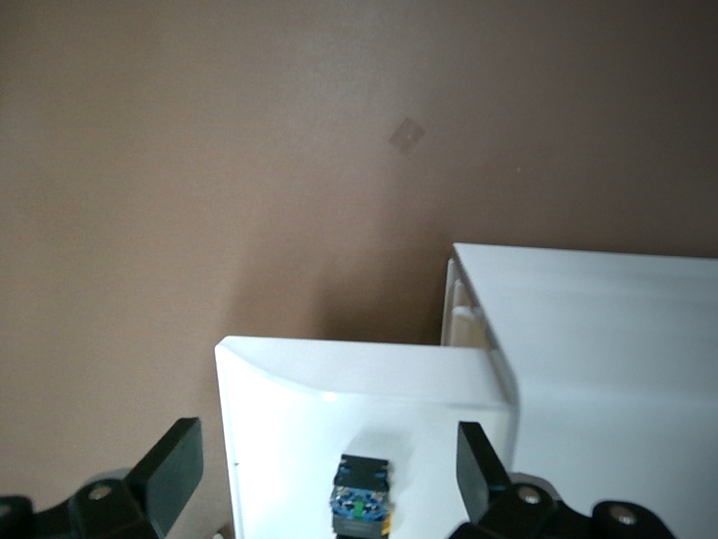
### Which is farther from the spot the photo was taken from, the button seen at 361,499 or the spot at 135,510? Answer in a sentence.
Measured from the camera, the farther of the button seen at 361,499 and the spot at 135,510 is the button seen at 361,499.

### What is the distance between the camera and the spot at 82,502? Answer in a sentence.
The image puts the spot at 82,502 at a depth of 10.1 cm.

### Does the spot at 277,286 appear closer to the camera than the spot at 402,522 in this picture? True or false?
False.

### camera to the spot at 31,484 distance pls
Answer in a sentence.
From the lens, the spot at 31,484 is about 58.6 cm away.

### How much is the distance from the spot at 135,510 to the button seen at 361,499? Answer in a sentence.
As the crow flies, the spot at 135,510 to the button seen at 361,499 is 18.8 cm.

